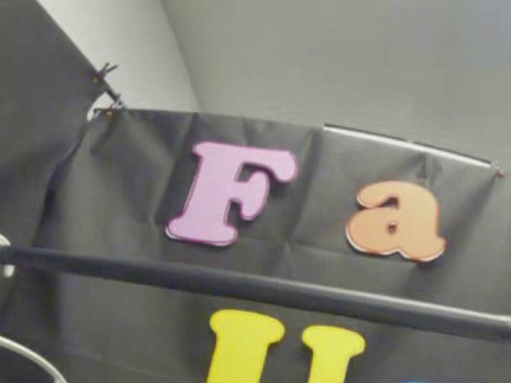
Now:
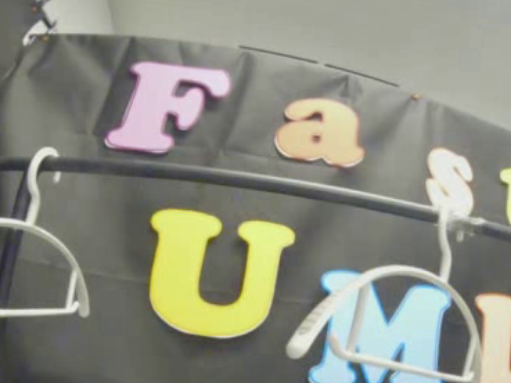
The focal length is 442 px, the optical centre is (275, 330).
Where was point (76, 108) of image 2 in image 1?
[138, 192]
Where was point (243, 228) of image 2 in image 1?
[307, 333]
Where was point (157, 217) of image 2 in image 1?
[216, 317]
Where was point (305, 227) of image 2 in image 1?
[377, 333]
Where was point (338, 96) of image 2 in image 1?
[415, 177]
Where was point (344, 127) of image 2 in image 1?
[422, 214]
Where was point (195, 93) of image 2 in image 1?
[260, 177]
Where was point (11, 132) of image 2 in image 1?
[72, 216]
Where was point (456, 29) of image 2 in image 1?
out of view
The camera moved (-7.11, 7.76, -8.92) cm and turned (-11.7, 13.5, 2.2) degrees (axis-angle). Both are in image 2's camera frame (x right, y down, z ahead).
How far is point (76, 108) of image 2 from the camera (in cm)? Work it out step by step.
Match in image 1: (138, 192)
Lens distortion: too large to triangulate
Depth: about 90.5 cm
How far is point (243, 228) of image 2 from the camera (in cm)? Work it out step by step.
Match in image 1: (307, 333)
Lens distortion: too large to triangulate
Depth: about 95.6 cm
